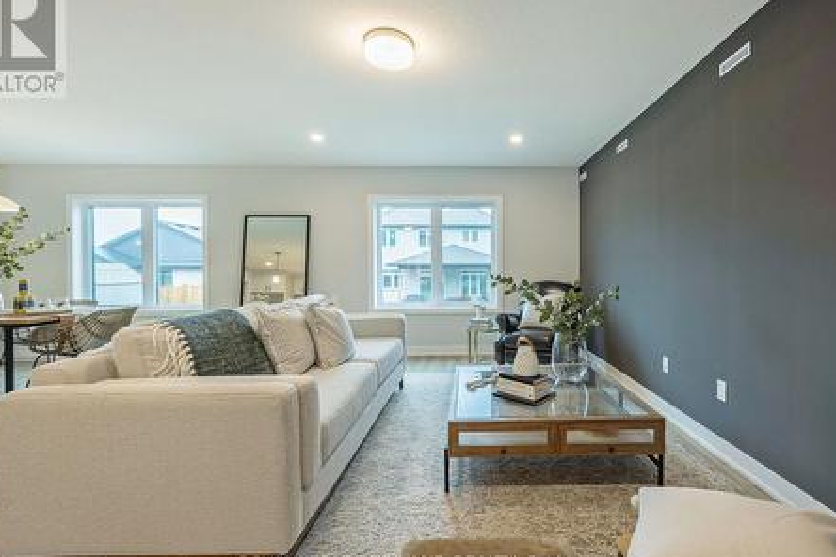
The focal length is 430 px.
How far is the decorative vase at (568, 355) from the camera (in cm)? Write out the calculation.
Edge pixels: (563, 334), (563, 383)
Real size ≈ 29.2 cm
Apparent size = 383 − 334 = 49 px
Distance = focal length × real size ÷ apparent size = 430 × 29.2 ÷ 49 = 256.2 cm
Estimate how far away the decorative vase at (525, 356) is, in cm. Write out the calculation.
Edge pixels: (524, 336), (524, 377)
Real size ≈ 24.6 cm
Apparent size = 377 − 336 = 41 px
Distance = focal length × real size ÷ apparent size = 430 × 24.6 ÷ 41 = 258.0 cm
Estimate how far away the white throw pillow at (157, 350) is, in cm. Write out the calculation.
Edge pixels: (111, 351), (189, 349)
Real size ≈ 31.3 cm
Apparent size = √((189 − 111)² + (351 − 349)²) = 78 px
Distance = focal length × real size ÷ apparent size = 430 × 31.3 ÷ 78 = 172.6 cm
